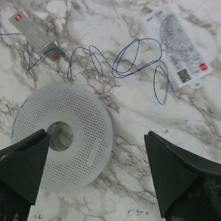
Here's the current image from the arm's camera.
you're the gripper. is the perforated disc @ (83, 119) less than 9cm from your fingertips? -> Nope.
